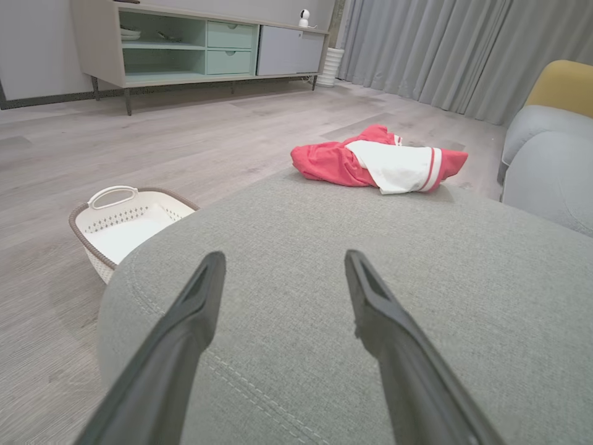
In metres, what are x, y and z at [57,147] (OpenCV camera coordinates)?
(-0.952, -0.302, 1.155)

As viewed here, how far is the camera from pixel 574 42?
271.1cm

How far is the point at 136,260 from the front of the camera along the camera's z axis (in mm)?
288

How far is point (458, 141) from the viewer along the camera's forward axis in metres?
2.307

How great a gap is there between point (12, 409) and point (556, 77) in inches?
128.83

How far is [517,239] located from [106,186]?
43.79 inches

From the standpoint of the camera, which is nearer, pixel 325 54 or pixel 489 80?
pixel 325 54

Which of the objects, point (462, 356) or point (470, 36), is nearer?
point (462, 356)

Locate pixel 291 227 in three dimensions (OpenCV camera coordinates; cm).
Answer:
(-0.6, 0.5, 32.8)

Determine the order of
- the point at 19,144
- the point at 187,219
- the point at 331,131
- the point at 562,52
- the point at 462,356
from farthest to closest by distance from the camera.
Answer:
the point at 562,52 → the point at 331,131 → the point at 19,144 → the point at 187,219 → the point at 462,356

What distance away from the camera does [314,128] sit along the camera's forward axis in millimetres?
1931

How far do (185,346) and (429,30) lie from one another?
4.064 metres

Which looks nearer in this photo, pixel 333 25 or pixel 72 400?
pixel 72 400

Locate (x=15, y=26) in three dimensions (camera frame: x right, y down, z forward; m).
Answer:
(-1.288, -0.907, 1.296)

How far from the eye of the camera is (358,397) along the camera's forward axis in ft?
0.638

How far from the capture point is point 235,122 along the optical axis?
70.51 inches

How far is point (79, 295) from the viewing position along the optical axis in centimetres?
61.8

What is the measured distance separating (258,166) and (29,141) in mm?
937

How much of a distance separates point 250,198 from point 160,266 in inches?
5.74

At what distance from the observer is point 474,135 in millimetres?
2582

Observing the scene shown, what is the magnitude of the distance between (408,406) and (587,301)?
33.9cm

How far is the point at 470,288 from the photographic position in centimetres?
27.7

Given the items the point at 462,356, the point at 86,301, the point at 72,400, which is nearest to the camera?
the point at 462,356
